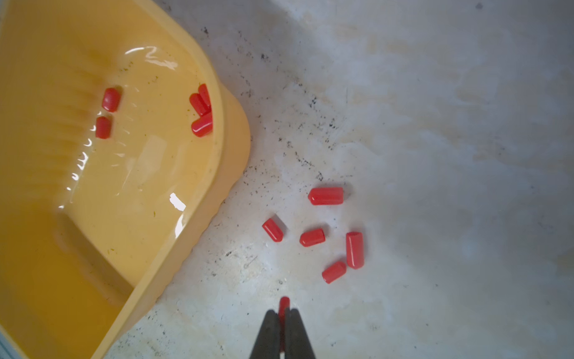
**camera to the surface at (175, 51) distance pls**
Approx. 0.170 meters

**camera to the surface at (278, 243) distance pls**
Approx. 0.168 meters

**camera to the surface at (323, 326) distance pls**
Approx. 0.164 meters

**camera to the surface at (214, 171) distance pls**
Approx. 0.102 meters

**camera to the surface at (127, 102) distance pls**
Approx. 0.186 meters

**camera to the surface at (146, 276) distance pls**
Approx. 0.116 meters

